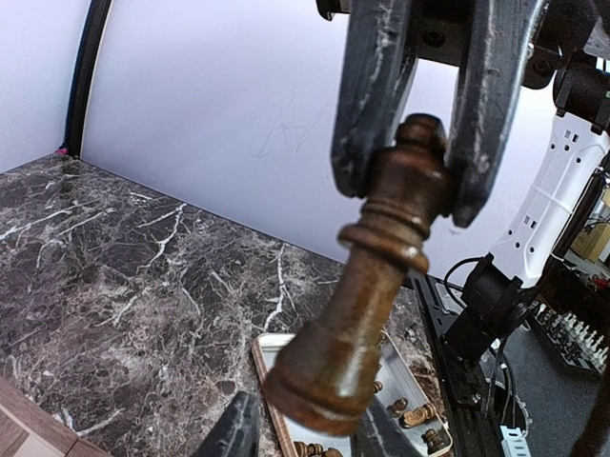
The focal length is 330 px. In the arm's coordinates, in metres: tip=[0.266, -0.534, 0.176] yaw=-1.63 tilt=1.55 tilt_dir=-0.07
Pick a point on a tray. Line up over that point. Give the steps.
Tray: at (395, 375)
Where the gripper would land: below the picture
Gap right in the picture ≈ 0.169 m
Gap up in the picture ≈ 0.172 m
Picture right, in the arm's axes = (cos(yaw), sin(yaw)) = (cos(-1.63), sin(-1.63)) = (-0.059, -0.998)
Picture up, in the arm's axes = (-sin(yaw), cos(yaw)) = (0.998, -0.059)
Move = gap right × picture right + gap up × picture up = 0.169 × (-0.059, -0.998) + 0.172 × (0.998, -0.059) = (0.162, -0.179) m
Target = tip + move = (0.266, -0.534) + (0.162, -0.179) = (0.428, -0.713) m
Length of the move = √(0.162² + (-0.179)²) = 0.241 m
Lined up already (within 0.02 m)? 0.241 ≥ 0.02, so no
